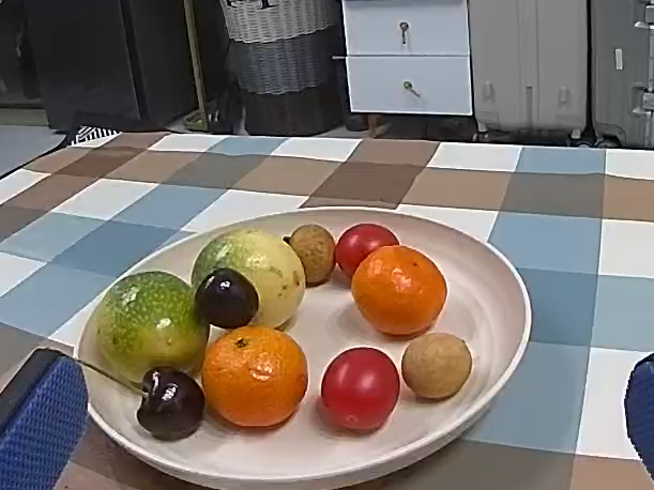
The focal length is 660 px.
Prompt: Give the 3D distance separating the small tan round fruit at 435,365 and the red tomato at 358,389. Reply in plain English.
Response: Measured in 3D, the distance from the small tan round fruit at 435,365 to the red tomato at 358,389 is 3.7 cm.

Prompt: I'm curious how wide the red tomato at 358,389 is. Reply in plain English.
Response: The estimated width of the red tomato at 358,389 is 3.1 cm.

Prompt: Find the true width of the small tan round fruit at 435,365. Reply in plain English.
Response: The width of the small tan round fruit at 435,365 is 2.9 cm.

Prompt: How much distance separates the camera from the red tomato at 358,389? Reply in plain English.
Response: The distance between the lens and the red tomato at 358,389 is 24.6 cm.

